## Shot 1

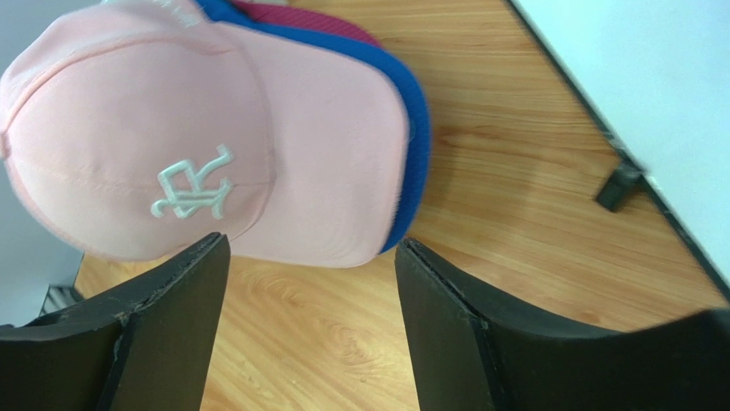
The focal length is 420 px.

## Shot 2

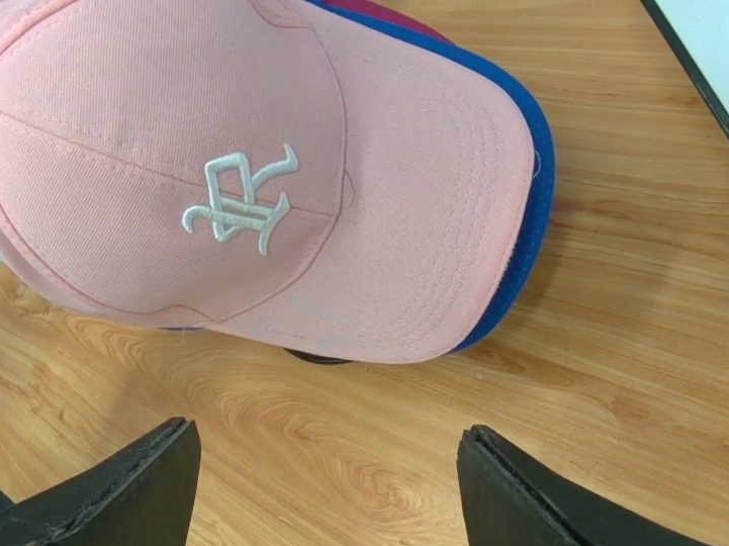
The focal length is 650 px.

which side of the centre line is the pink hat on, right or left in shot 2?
left
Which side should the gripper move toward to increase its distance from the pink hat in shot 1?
right
